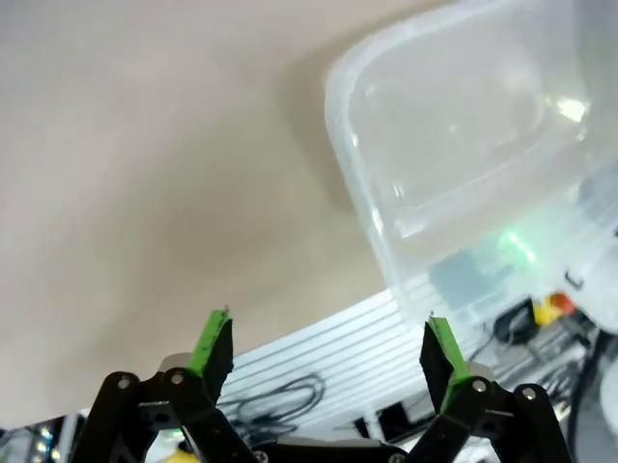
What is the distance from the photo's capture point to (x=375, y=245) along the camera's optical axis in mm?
301

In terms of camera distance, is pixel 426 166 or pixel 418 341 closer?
pixel 426 166

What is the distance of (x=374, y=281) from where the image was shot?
32.1 cm

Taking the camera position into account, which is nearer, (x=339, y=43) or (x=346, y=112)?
(x=339, y=43)

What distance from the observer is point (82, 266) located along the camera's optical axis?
25.7cm

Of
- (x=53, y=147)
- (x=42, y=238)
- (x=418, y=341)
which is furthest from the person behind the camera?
(x=418, y=341)

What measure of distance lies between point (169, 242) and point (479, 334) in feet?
2.06

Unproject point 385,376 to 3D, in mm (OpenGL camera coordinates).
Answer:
(151, -275, -641)

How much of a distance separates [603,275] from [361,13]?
0.41 m

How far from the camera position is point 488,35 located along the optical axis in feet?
0.74

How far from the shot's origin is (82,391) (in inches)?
13.01

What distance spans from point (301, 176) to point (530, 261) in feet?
1.27

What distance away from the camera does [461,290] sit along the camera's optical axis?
1.673ft

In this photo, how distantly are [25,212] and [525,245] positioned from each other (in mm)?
599

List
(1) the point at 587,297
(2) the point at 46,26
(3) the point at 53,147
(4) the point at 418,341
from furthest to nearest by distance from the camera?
(4) the point at 418,341, (1) the point at 587,297, (3) the point at 53,147, (2) the point at 46,26

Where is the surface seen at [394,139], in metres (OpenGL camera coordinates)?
(0.066, 0.075, -0.257)

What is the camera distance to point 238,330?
12.64 inches

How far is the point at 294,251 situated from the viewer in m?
0.29

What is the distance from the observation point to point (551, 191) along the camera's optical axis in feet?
1.03

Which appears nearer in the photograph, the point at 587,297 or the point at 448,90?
the point at 448,90

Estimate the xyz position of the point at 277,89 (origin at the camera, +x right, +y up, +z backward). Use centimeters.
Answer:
(-2.1, 10.1, -22.5)

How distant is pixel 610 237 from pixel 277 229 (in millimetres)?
436

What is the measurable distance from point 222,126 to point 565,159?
341 millimetres
